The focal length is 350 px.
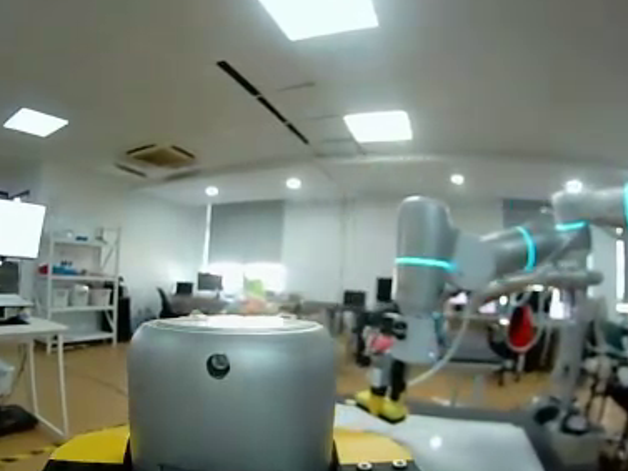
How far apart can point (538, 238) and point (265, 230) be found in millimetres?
5361

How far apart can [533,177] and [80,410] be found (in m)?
5.57

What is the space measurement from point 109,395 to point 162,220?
3834 mm

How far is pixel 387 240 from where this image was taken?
5.35m

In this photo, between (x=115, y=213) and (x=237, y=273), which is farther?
(x=237, y=273)

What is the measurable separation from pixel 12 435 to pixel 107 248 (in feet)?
12.57

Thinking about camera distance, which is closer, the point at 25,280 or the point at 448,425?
the point at 448,425

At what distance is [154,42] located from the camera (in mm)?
2015

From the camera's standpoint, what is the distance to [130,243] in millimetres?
5107

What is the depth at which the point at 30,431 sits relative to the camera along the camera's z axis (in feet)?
4.61

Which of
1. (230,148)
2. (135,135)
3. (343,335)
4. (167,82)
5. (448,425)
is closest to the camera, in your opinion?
(448,425)

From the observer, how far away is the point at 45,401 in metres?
1.91

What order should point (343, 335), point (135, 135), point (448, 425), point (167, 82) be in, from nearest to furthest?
point (448, 425) < point (167, 82) < point (135, 135) < point (343, 335)

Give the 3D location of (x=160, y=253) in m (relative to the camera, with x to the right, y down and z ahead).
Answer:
(-2.605, 0.285, 5.633)

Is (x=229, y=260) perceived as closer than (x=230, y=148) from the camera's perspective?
No

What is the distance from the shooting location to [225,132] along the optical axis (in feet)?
11.89

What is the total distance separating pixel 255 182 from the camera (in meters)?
5.07

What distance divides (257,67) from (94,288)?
3.78 m

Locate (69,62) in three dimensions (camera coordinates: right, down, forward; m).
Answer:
(-1.748, -1.421, 1.986)

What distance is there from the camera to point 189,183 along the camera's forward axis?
5.09 m

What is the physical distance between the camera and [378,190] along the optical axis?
17.354 feet

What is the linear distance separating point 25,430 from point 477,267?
2.49 m

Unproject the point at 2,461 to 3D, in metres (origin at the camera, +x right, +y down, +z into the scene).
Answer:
(-1.556, 1.159, 0.989)
